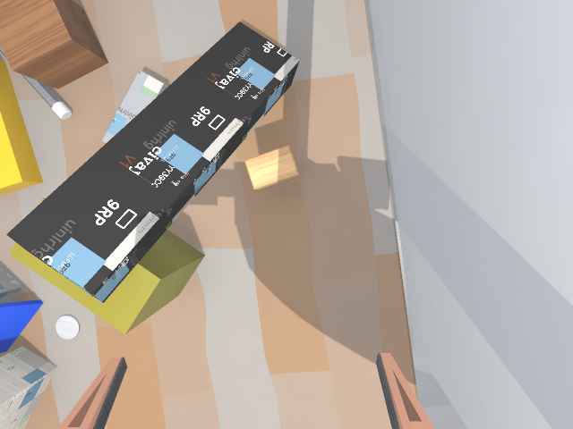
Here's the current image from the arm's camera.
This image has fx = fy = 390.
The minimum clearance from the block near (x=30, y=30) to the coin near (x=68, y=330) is 20 cm.
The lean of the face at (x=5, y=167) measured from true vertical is 90°.
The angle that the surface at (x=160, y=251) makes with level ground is 90°.
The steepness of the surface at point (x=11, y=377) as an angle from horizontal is 90°.
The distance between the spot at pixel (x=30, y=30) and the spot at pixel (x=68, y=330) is 25 cm.
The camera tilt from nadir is 5°.
